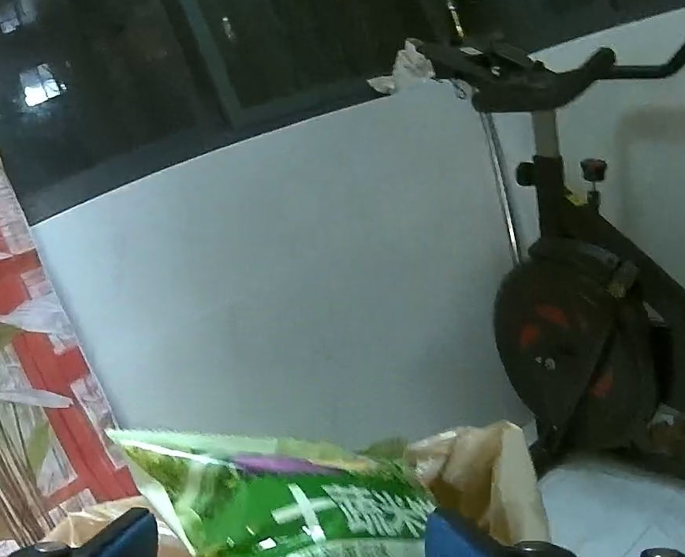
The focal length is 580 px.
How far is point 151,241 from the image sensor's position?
1.115 metres

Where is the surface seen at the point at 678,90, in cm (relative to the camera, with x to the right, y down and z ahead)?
(70.9, -42.1, 105.8)

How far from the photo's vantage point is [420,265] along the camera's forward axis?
4.687 ft

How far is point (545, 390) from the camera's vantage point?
132.8cm

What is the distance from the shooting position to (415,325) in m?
1.410

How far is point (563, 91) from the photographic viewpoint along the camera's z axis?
0.836 meters

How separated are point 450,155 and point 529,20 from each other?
0.467 meters

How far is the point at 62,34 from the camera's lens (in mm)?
1199

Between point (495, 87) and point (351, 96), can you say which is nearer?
point (495, 87)

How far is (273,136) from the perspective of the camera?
4.170 ft

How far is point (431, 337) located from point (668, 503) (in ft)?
2.293

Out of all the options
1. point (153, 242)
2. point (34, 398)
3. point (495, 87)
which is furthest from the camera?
point (153, 242)

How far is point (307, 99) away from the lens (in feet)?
4.718

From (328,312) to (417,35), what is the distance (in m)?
0.880

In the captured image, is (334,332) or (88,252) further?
(334,332)

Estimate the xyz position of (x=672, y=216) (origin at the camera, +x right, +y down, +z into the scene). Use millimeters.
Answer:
(748, -166, 1186)

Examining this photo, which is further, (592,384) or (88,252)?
(592,384)

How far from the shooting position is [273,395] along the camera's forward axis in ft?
4.021

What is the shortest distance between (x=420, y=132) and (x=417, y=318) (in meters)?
0.469

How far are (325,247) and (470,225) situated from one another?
42.7 centimetres

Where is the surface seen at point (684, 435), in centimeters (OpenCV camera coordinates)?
(80.8, 32.7, 117.3)

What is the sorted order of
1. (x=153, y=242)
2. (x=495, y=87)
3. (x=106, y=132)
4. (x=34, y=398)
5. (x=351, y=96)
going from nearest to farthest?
(x=34, y=398), (x=495, y=87), (x=153, y=242), (x=106, y=132), (x=351, y=96)

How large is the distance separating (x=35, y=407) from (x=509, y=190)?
4.186 ft
